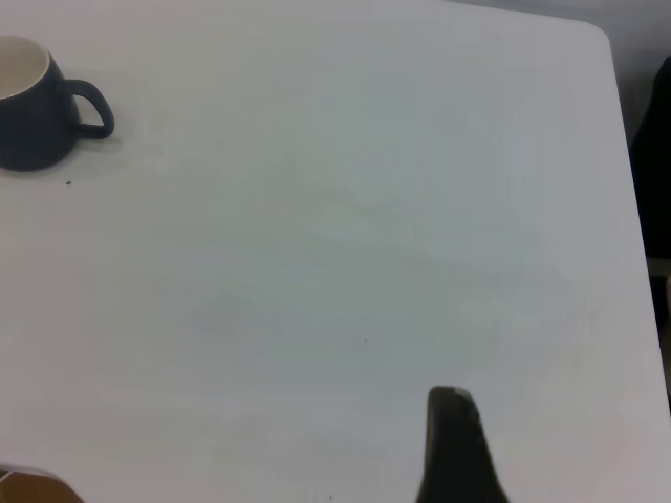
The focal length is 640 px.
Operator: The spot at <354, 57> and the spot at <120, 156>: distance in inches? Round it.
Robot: 10 inches
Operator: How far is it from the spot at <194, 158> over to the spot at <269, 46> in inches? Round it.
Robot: 6 inches
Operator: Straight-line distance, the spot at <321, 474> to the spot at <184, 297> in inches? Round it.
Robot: 7 inches
